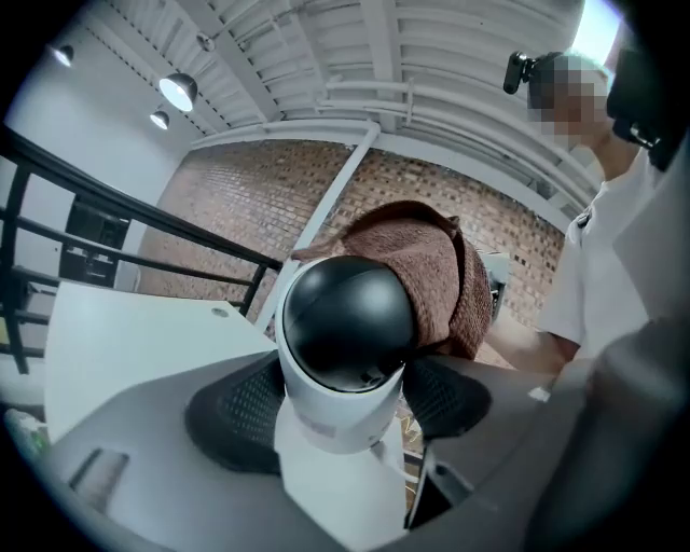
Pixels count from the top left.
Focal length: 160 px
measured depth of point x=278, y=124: 1.6 metres
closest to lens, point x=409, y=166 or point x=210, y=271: point x=409, y=166
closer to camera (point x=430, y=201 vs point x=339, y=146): point x=430, y=201
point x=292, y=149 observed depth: 1.6 metres
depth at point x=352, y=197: 1.3 metres
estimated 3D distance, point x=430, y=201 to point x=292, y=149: 1.7 metres
